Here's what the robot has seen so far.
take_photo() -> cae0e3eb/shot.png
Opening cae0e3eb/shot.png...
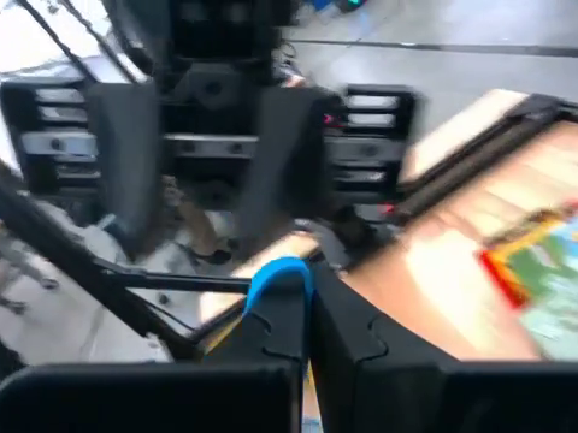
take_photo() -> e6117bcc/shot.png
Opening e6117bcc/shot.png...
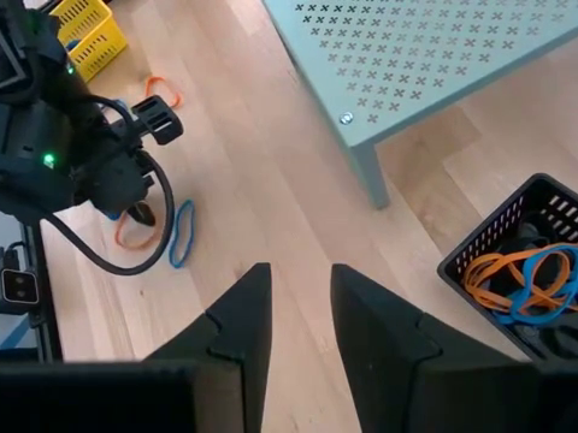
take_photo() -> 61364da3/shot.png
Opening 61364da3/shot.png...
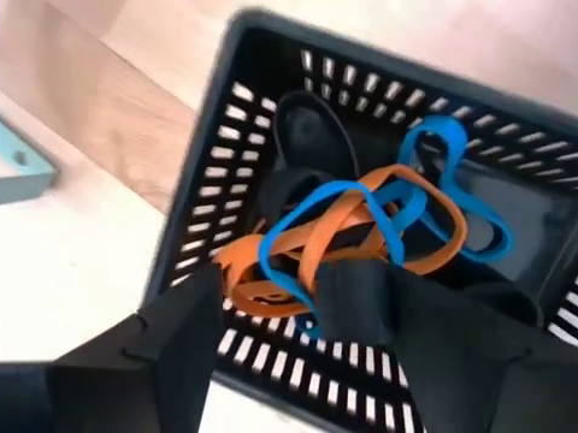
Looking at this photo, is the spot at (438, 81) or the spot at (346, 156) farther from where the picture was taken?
The spot at (346, 156) sits farther back.

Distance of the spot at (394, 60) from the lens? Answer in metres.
Roughly 0.11 meters.

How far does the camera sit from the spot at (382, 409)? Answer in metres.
Looks like 0.14 meters.

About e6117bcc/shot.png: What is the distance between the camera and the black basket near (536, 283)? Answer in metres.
Roughly 0.31 meters.

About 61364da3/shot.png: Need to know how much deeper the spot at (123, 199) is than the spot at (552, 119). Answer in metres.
Around 0.08 meters deeper.

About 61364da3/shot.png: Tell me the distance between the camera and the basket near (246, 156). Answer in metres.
It's roughly 0.15 meters from the lens.

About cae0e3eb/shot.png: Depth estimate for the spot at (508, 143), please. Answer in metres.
Estimated at 0.63 meters.

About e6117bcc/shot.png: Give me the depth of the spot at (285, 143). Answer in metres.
Roughly 0.45 meters from the viewpoint.

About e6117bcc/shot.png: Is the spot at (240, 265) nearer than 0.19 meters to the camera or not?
No

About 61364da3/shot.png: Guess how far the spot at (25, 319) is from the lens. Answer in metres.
Depth: 0.20 meters.

